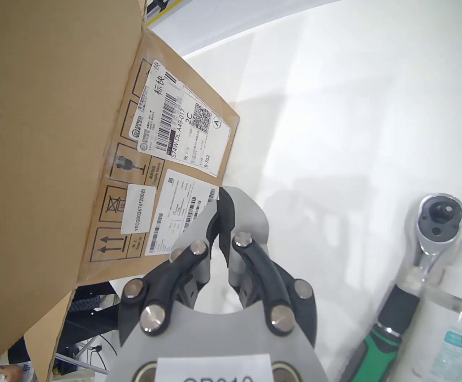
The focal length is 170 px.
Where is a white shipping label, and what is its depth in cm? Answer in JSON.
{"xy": [137, 215], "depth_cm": 17.6}
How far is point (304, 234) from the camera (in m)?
0.187
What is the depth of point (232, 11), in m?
1.342
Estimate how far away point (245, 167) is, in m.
0.244
